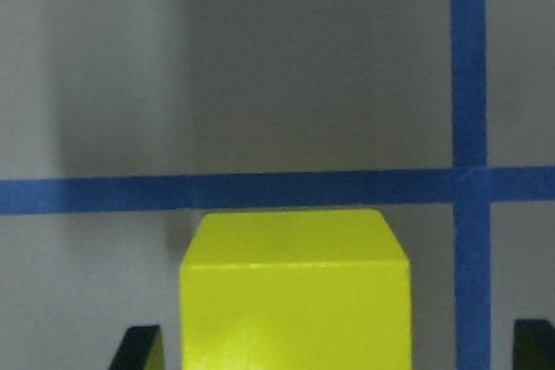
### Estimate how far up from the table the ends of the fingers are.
The tips are 1.5 inches up.

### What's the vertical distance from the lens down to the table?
It's 7.7 inches up.

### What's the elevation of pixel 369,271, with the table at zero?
Its height is 1.9 inches.

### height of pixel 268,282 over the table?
It's 1.9 inches up.

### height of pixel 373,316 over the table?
It's 1.9 inches up.

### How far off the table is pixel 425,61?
Its height is 0.0 inches.

